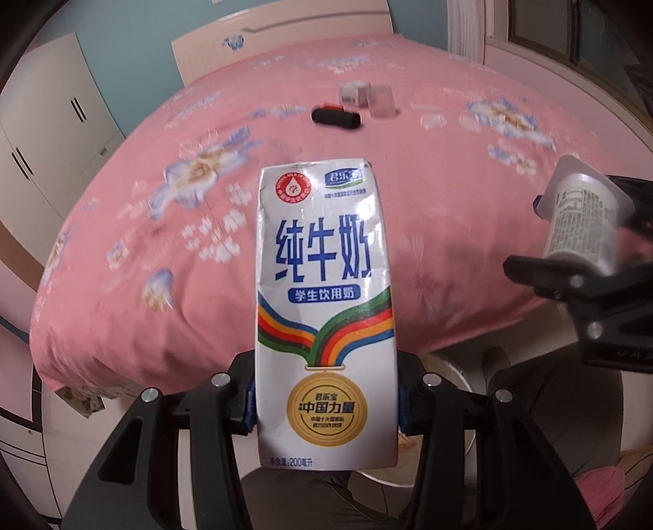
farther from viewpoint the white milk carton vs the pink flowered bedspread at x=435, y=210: The pink flowered bedspread.
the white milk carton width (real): 5cm.
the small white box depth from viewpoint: 38cm.
